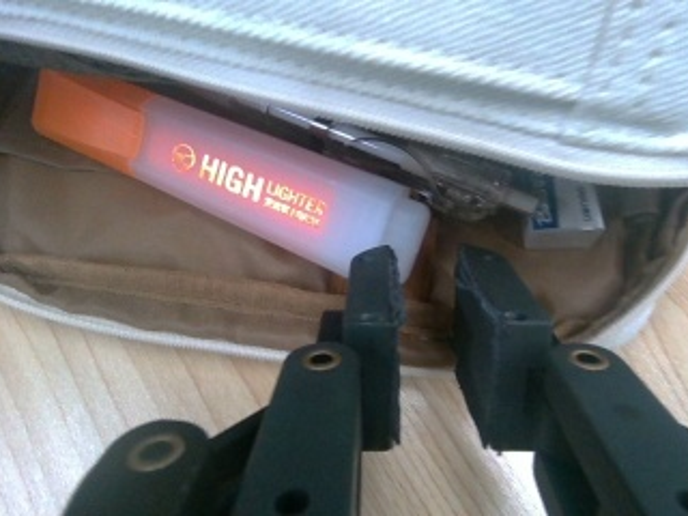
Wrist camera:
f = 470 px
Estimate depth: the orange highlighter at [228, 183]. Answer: 107 mm
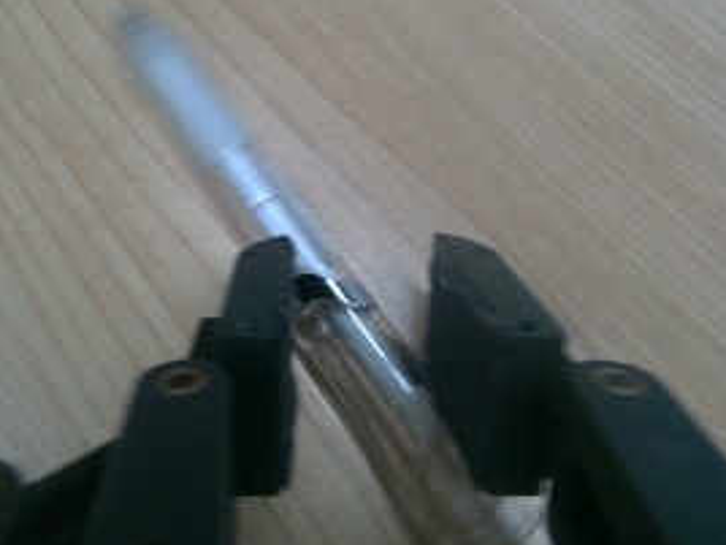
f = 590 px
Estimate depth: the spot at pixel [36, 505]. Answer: 56 mm
